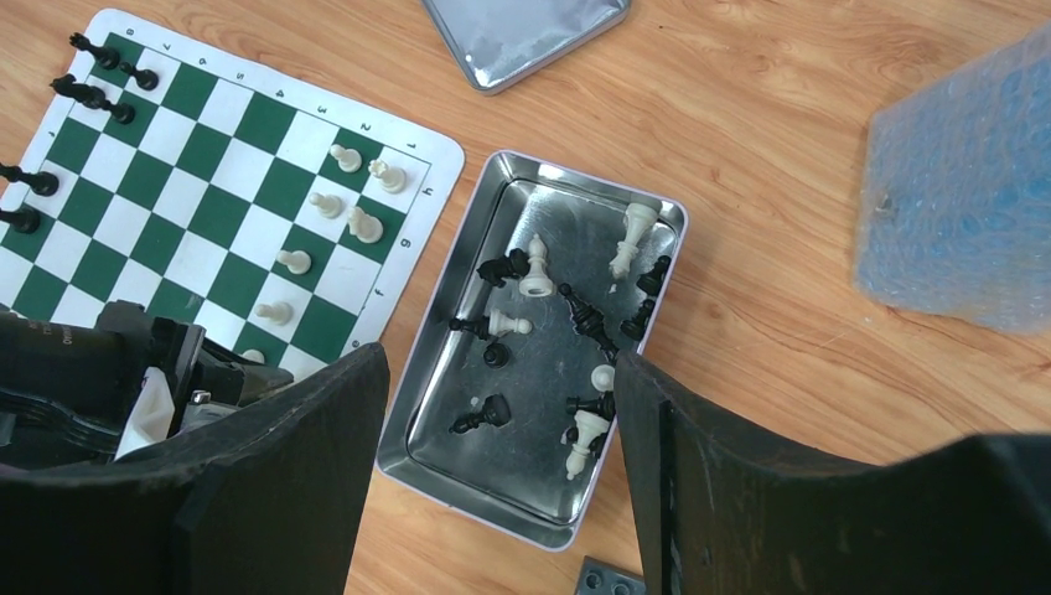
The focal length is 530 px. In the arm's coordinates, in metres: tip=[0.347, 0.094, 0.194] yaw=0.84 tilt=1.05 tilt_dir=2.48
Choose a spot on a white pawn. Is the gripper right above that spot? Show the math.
White pawn: at (534, 285)
Where the gripper would land: (553, 373)
Gap right in the picture ≈ -0.008 m
Gap up in the picture ≈ 0.051 m
Picture right, in the arm's axes = (cos(yaw), sin(yaw)) = (cos(0.84), sin(0.84)) = (0.667, 0.745)
Picture up, in the arm's axes = (-sin(yaw), cos(yaw)) = (-0.745, 0.667)
Move = gap right × picture right + gap up × picture up = -0.008 × (0.667, 0.745) + 0.051 × (-0.745, 0.667) = (-0.043, 0.028) m
New position = tip + move = (0.347, 0.094) + (-0.043, 0.028) = (0.304, 0.122) m
Length of the move = √((-0.043)² + 0.028²) = 0.051 m
Lined up (within 0.02 m)? 0.051 ≥ 0.02, so no
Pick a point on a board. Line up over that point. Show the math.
Board: at (172, 213)
Where the gripper would land: (553, 373)
Gap right in the picture ≈ -0.275 m
Gap up in the picture ≈ 0.118 m
Picture right, in the arm's axes = (cos(yaw), sin(yaw)) = (cos(0.84), sin(0.84)) = (0.667, 0.745)
Picture up, in the arm's axes = (-sin(yaw), cos(yaw)) = (-0.745, 0.667)
Move = gap right × picture right + gap up × picture up = -0.275 × (0.667, 0.745) + 0.118 × (-0.745, 0.667) = (-0.271, -0.126) m
New position = tip + move = (0.347, 0.094) + (-0.271, -0.126) = (0.076, -0.032) m
Length of the move = √((-0.271)² + (-0.126)²) = 0.299 m
Already lined up (within 0.02 m)? 0.299 ≥ 0.02, so no
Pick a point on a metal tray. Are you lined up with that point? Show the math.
Metal tray: at (491, 471)
Where the gripper would land: (553, 373)
Gap right in the picture ≈ -0.039 m
Gap up in the picture ≈ -0.057 m
Picture right, in the arm's axes = (cos(yaw), sin(yaw)) = (cos(0.84), sin(0.84)) = (0.667, 0.745)
Picture up, in the arm's axes = (-sin(yaw), cos(yaw)) = (-0.745, 0.667)
Move = gap right × picture right + gap up × picture up = -0.039 × (0.667, 0.745) + (-0.057) × (-0.745, 0.667) = (0.016, -0.067) m
New position = tip + move = (0.347, 0.094) + (0.016, -0.067) = (0.363, 0.027) m
Length of the move = √(0.016² + (-0.067)²) = 0.069 m
Lined up (within 0.02 m)? 0.069 ≥ 0.02, so no
